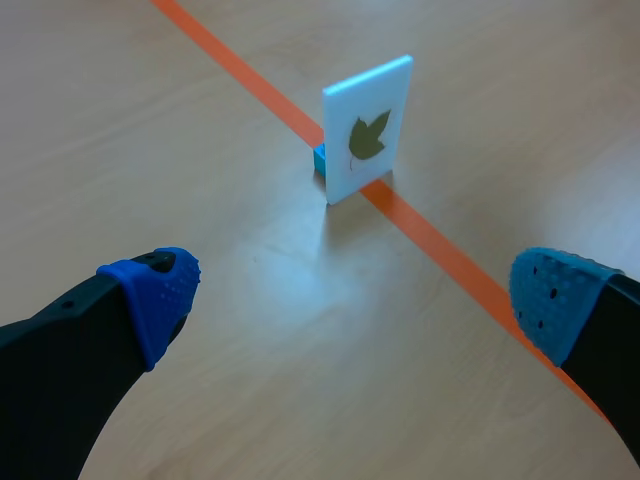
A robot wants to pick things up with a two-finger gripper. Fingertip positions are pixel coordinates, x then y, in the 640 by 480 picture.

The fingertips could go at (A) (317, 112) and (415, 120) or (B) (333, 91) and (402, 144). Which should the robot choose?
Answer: B

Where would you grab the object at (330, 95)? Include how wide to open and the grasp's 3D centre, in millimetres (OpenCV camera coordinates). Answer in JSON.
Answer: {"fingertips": [[308, 146], [417, 91]], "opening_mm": 83, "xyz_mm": [26, -80, 241]}

